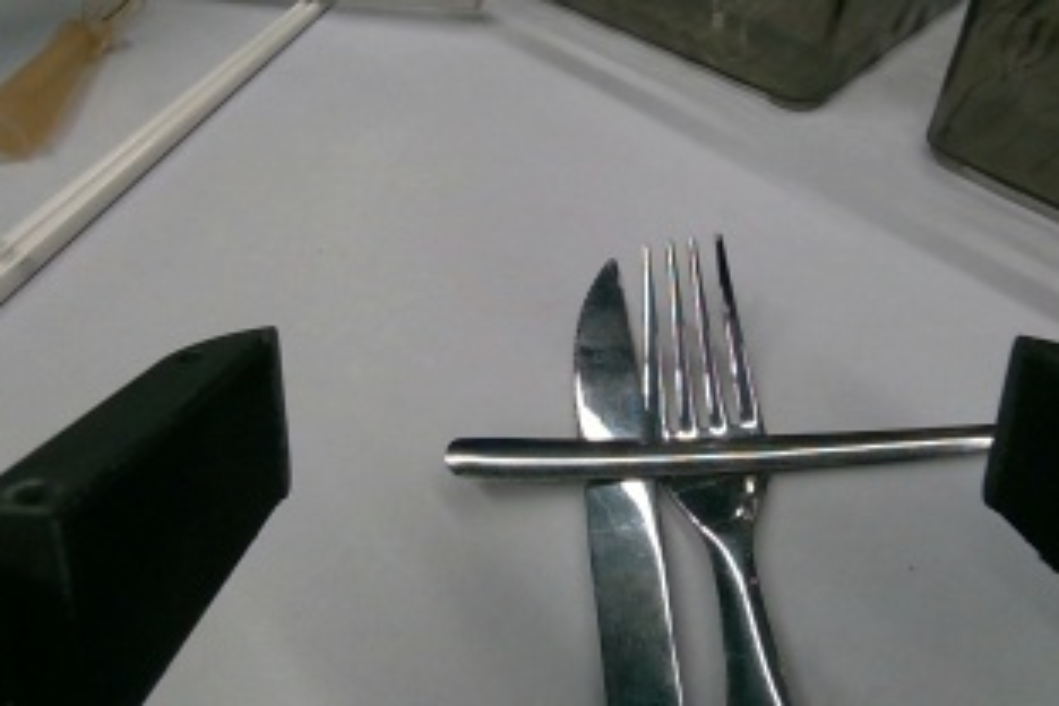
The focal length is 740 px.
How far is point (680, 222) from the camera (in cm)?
20.0
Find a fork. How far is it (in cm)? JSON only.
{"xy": [717, 500], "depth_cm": 14.3}
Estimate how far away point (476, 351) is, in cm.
17.8
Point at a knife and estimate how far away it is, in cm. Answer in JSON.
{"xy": [622, 517], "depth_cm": 14.3}
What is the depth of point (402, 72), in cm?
26.8
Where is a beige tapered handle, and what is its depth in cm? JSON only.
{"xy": [11, 120], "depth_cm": 25.6}
